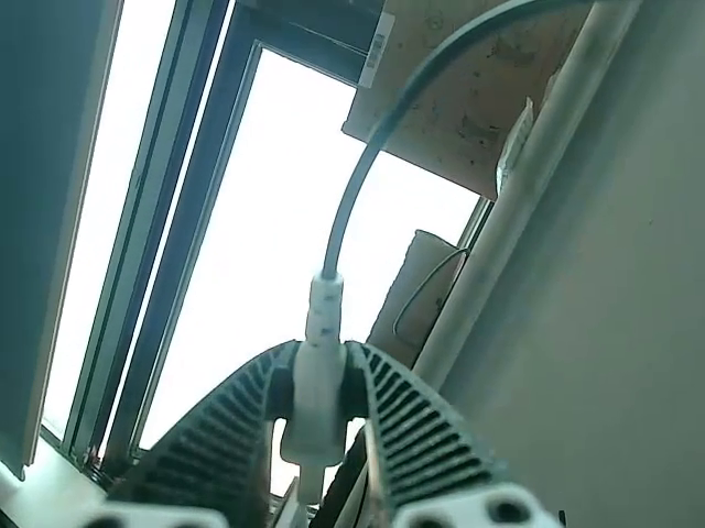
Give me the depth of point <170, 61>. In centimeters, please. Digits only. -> 52.1
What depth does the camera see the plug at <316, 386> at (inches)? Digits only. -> 4.6
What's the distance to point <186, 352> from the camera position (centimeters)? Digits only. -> 69.0
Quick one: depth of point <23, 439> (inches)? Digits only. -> 23.1
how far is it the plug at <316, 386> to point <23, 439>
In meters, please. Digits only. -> 0.640
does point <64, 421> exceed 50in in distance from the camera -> no
